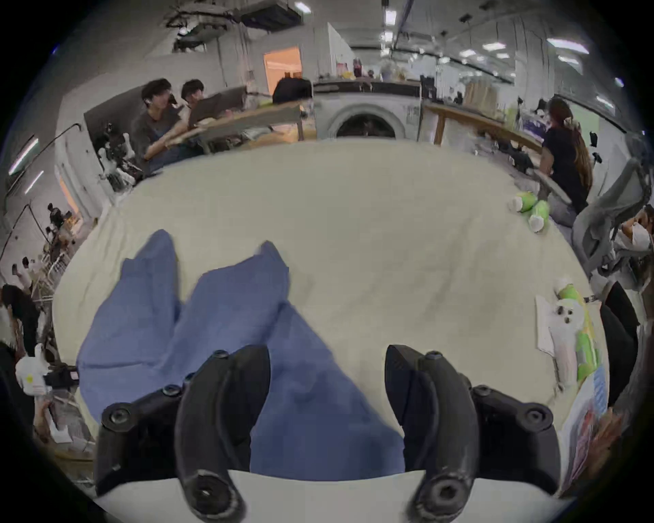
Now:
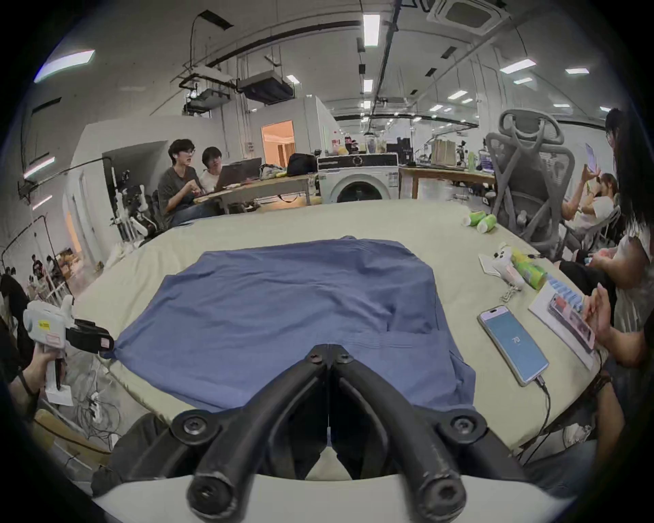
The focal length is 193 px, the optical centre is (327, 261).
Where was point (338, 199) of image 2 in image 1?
[338, 133]
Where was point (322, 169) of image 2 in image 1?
[318, 95]
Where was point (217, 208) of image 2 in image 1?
[197, 147]
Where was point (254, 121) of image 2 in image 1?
[256, 49]
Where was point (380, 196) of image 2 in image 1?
[394, 134]
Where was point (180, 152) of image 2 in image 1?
[153, 95]
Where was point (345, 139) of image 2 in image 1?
[353, 63]
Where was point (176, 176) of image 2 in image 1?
[151, 120]
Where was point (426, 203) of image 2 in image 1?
[455, 156]
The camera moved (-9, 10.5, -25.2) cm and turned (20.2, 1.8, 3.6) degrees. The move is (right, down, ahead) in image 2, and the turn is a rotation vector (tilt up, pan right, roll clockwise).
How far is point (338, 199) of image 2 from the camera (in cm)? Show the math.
Match in image 1: (338, 133)
Lens distortion: too large to triangulate
Estimated depth ≈ 141.1 cm
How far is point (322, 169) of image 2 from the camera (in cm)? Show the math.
Match in image 1: (318, 95)
Lens distortion: too large to triangulate
Estimated depth ≈ 129.5 cm
